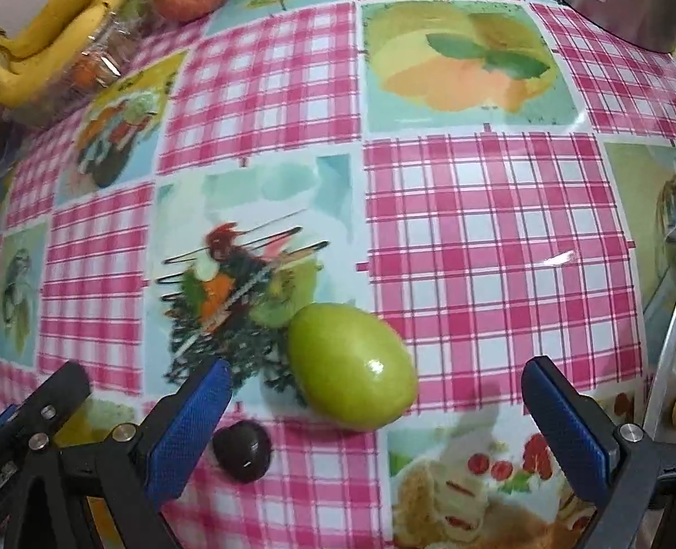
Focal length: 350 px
Question: What's the z-distance of the spot at (195, 428) from the camera? Reply in plain English.
Answer: About 8.6 cm from the camera.

Question: How far away does the spot at (642, 233) sit from the point where this was shot? Reply in plain English.
Answer: 12.0 cm or so.

Question: Let me know the depth of the spot at (608, 239). Reply in plain English.
Answer: About 12.4 cm from the camera.

Question: camera to the spot at (570, 324) distance pls
Reply in plain English.
Answer: Roughly 12.3 cm from the viewpoint.

Question: Which one is closer to the lens, the spot at (608, 72) or the spot at (503, 10), in this image? Reply in plain English.
Answer: The spot at (608, 72), by the look of it.

Question: What is the depth value of the spot at (162, 58)? Reply in plain English.
Answer: It's 22.0 cm away.

